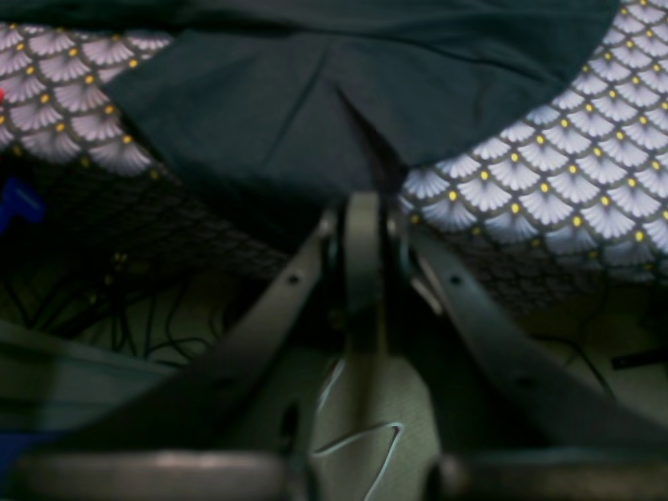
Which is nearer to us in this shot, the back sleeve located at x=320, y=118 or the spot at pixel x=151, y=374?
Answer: back sleeve located at x=320, y=118
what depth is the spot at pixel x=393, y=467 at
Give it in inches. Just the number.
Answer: 31.1
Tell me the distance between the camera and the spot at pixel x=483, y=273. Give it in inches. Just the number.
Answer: 10.6
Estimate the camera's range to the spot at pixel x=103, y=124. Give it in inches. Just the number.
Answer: 9.6
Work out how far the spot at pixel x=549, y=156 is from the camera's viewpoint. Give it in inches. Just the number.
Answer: 9.3
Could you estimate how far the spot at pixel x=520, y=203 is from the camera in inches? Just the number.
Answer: 8.7
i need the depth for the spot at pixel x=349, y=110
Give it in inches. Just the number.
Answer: 9.6
